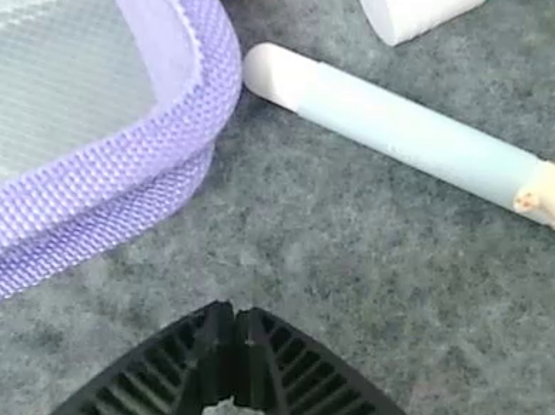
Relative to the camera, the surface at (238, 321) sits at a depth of 13.0 cm.
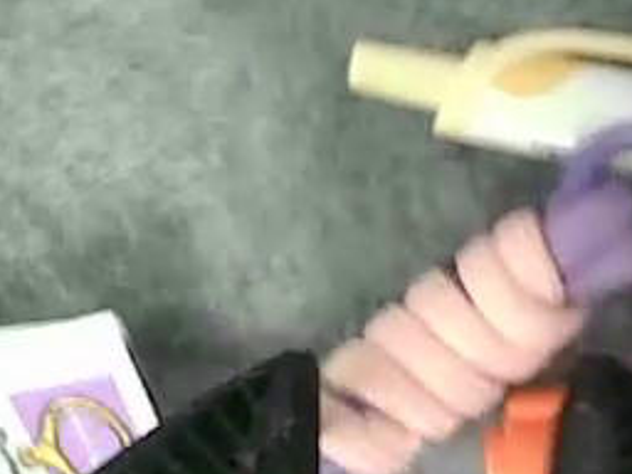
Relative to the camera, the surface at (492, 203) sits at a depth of 14.0 cm.
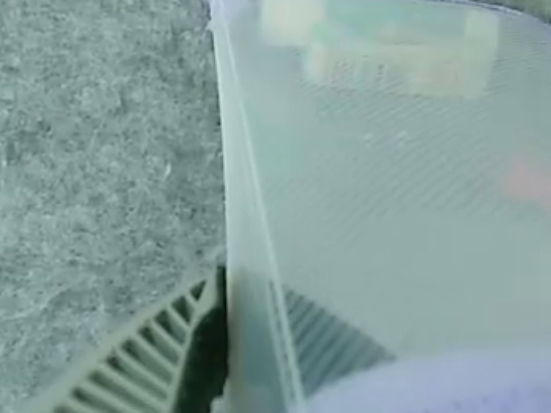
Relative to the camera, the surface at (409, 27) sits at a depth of 22.1 cm.
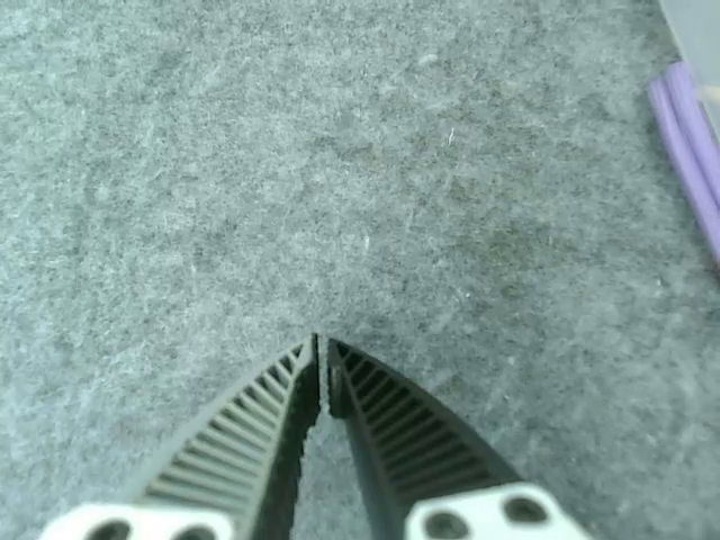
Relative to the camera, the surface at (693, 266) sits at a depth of 16.3 cm.
